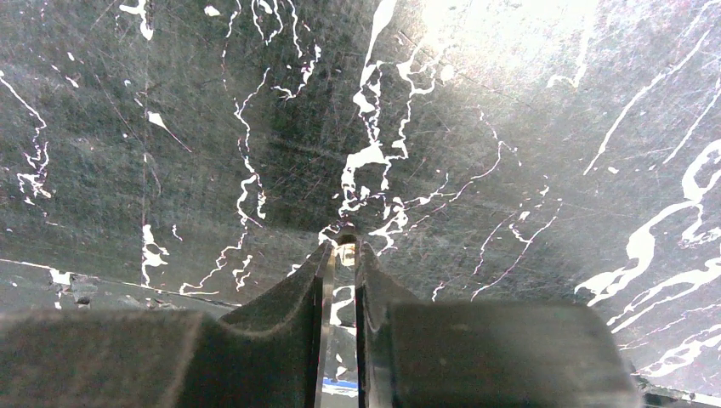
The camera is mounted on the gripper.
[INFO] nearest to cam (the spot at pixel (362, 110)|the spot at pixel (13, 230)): The spot at pixel (362, 110).
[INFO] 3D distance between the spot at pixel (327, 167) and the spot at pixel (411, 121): 1.4 inches.
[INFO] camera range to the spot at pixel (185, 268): 6.8 inches.
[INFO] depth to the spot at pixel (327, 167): 5.5 inches.
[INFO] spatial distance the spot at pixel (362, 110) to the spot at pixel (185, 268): 4.5 inches.
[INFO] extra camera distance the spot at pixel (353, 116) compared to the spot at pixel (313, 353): 1.1 inches.
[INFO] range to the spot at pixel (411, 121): 5.0 inches.
